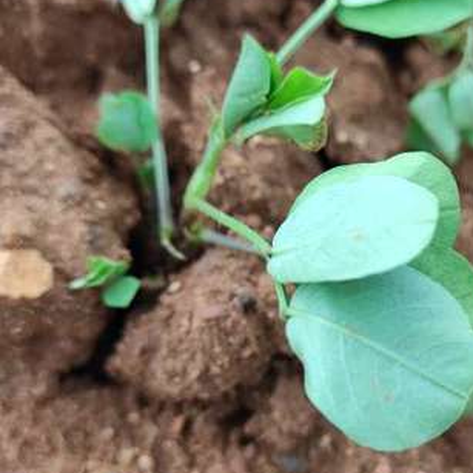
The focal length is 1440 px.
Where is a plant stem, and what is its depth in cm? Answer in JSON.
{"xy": [159, 140], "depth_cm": 32.4}
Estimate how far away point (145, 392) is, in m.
0.311
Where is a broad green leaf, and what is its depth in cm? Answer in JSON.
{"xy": [385, 356], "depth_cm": 25.9}
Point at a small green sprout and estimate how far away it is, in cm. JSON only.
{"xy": [355, 218], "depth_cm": 25.7}
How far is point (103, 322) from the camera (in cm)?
31.2
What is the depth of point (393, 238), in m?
0.248
